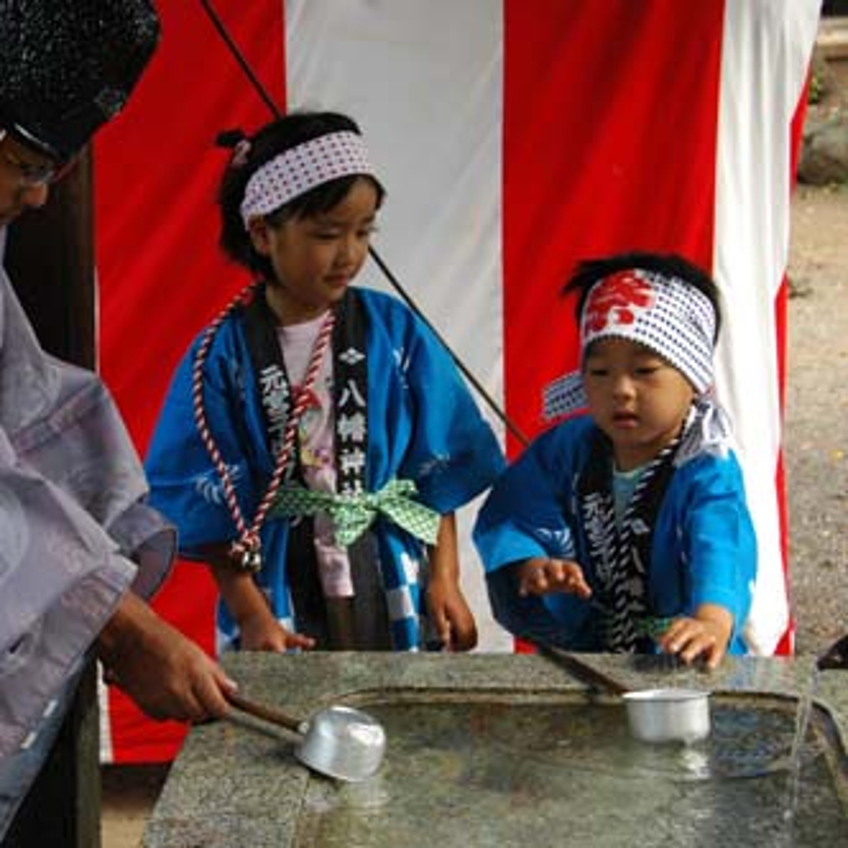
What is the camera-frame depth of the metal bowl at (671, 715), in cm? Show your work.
Edge pixels: (626, 714), (711, 714)
True span across the view ~ 11.0 cm
Span in pixels = 711 - 626 = 85 px
Focal length ~ 1660 px
Distance = focal length * true span / span in pixels = 1660 * 11.0 / 85 = 214.8 cm
